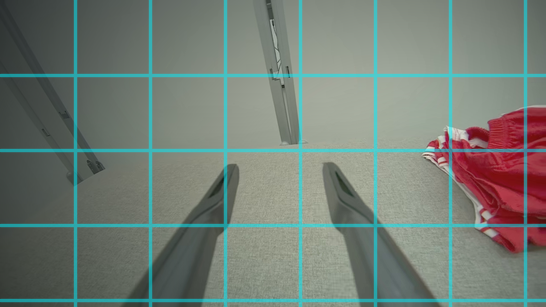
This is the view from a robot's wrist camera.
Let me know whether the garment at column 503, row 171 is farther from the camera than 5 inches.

yep

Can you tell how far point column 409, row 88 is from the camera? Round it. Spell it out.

twenty-five inches

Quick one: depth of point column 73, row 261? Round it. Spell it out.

eleven inches

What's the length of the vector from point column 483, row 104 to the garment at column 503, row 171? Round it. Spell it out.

twenty-four inches

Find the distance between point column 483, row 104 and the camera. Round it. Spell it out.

twenty-four inches

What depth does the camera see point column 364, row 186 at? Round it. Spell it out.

twelve inches

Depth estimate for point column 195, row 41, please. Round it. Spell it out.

twenty-seven inches

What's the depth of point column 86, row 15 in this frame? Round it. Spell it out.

twenty-seven inches

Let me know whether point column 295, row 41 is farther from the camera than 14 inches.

yep

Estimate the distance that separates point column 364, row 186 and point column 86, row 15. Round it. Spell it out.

forty inches

